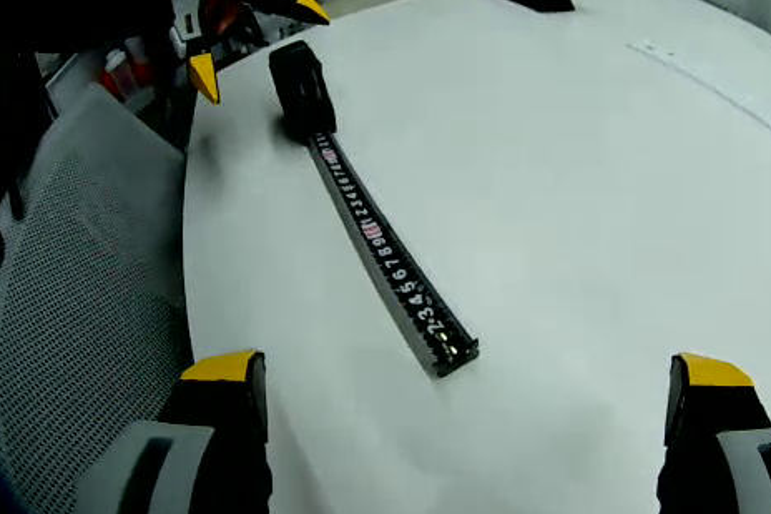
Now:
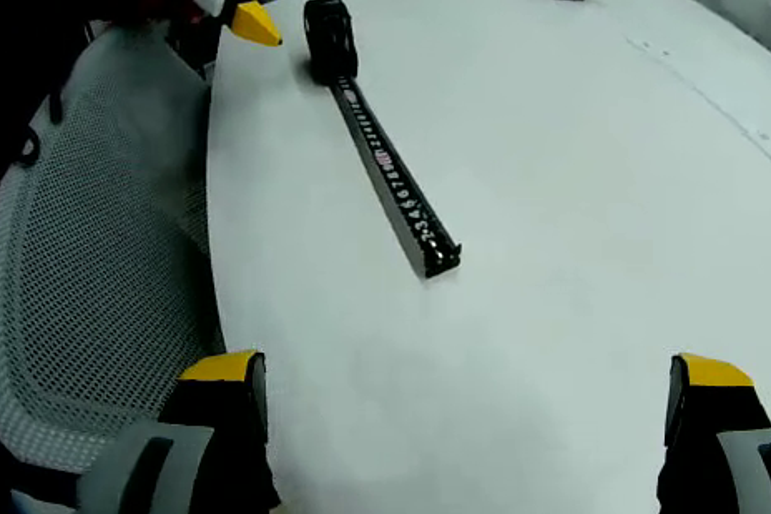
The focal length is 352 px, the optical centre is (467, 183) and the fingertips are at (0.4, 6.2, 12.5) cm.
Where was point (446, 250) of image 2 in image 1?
[460, 343]
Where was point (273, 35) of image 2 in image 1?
[211, 93]
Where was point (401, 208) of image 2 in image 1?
[398, 294]
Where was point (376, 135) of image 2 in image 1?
[361, 201]
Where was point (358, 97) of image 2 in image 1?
[338, 156]
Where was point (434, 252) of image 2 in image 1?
[445, 346]
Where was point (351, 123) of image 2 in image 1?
[332, 189]
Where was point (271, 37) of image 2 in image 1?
[210, 95]
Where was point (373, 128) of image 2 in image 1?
[357, 193]
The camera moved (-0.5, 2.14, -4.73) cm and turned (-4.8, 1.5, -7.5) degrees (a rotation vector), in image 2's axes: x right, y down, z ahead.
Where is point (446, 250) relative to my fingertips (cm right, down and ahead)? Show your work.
Same point in image 1: (460, 343)
Lens distortion: too large to triangulate
Depth ≈ 21.5 cm
Right of the camera = (x - centre x) · depth / focal length = (446 - 467) · 21.5 / 352 = -1.3 cm
Down from the camera = (y - centre y) · depth / focal length = (250 - 183) · 21.5 / 352 = 4.1 cm
From the fingertips = (right, down, depth) - fingertips = (-1.3, 4.1, 21.5) - (0.4, 6.2, 12.5) = (-1.7, -2.1, 9.0) cm
Is that point where the fingertips would close? no
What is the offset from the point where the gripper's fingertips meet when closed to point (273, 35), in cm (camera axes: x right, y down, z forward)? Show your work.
Same point in image 1: (211, 93)
Lens distortion: too large to triangulate
Depth ≈ 22.7 cm
Right of the camera ≈ -15.1 cm
Down from the camera ≈ -11.5 cm
From the fingertips = (right, down, depth) - fingertips = (-15.1, -11.5, 22.7) - (0.4, 6.2, 12.5) = (-15.5, -17.7, 10.2) cm
Is that point where the fingertips would close? no
